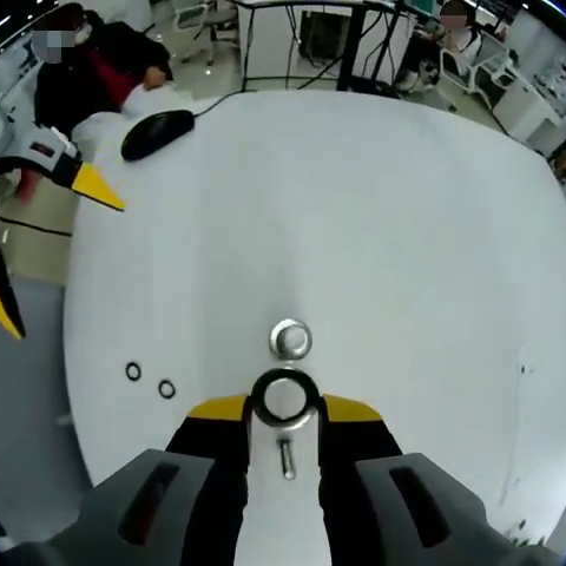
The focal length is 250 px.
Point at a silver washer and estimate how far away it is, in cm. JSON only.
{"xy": [291, 335], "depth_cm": 20.9}
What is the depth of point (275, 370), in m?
0.131
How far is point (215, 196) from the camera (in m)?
0.255
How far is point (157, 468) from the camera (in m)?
0.047
